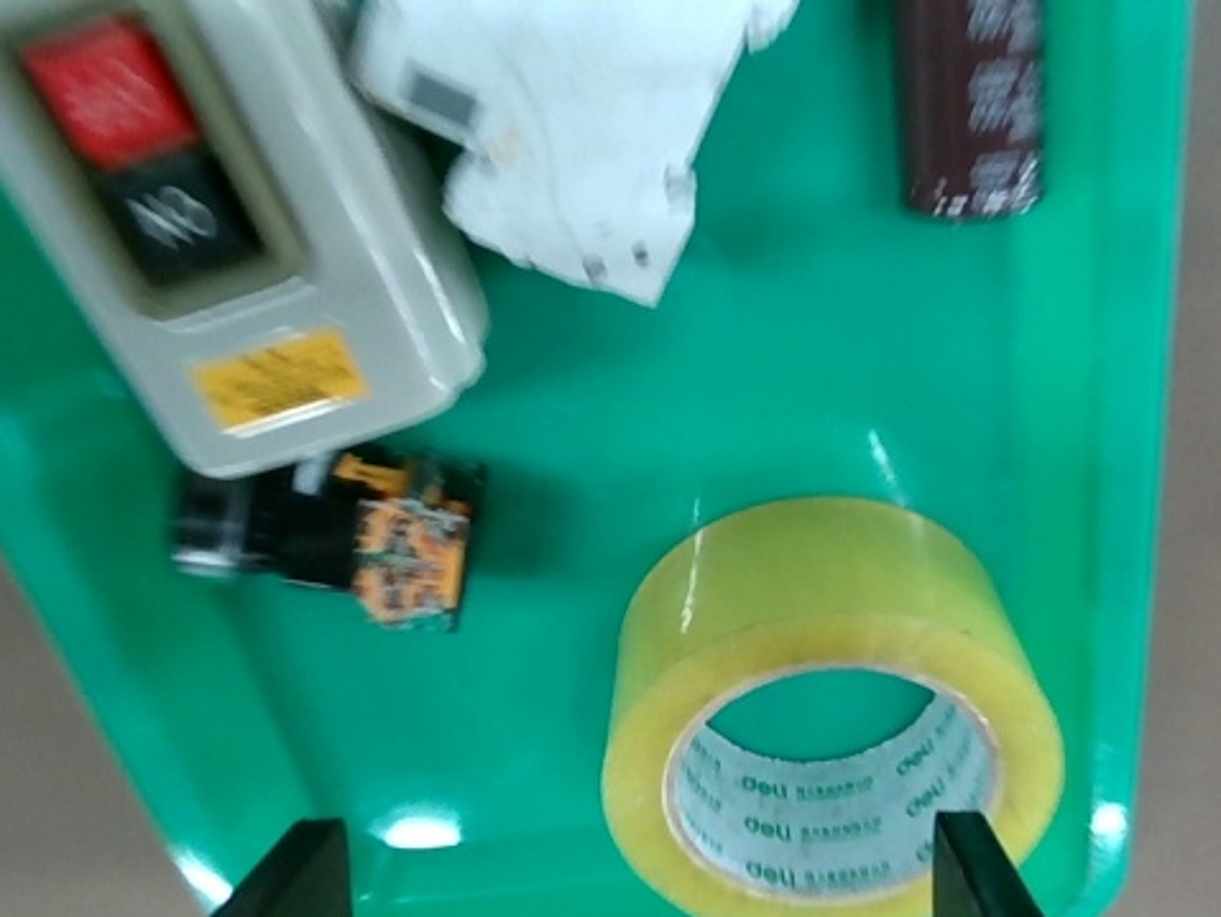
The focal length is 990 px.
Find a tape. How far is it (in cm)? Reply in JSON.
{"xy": [777, 846], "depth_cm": 26.9}
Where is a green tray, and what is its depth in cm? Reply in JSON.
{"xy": [839, 346], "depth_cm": 23.5}
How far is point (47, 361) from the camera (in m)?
0.216
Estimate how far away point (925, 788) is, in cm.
27.1
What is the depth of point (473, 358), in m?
0.199
